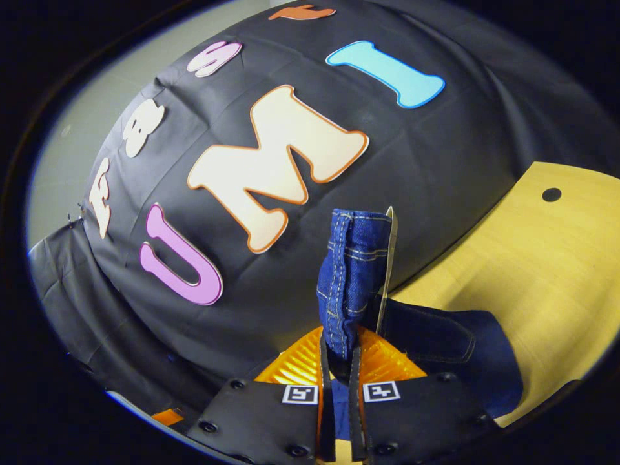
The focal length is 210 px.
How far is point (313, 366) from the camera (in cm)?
8.1
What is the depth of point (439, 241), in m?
0.479
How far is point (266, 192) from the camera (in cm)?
42.4
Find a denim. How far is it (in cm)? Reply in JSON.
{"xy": [352, 270], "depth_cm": 9.8}
